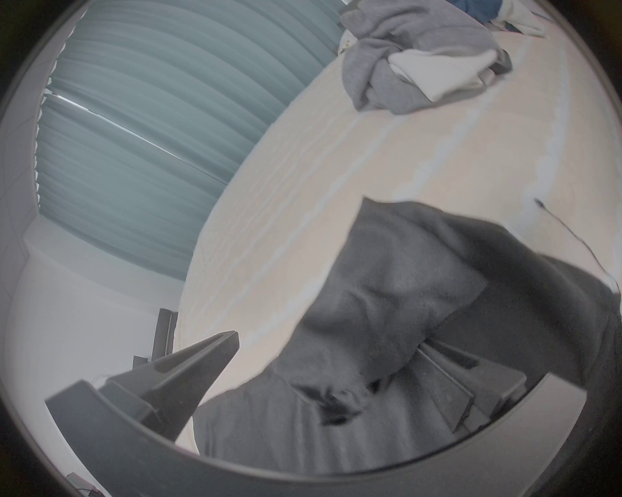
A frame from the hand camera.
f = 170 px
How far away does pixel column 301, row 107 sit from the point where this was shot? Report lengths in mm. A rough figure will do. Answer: 502
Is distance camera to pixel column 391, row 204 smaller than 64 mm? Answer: No.
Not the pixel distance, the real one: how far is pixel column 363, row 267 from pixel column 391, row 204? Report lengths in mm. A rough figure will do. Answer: 49
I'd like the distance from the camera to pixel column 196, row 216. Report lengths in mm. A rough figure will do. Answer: 1427
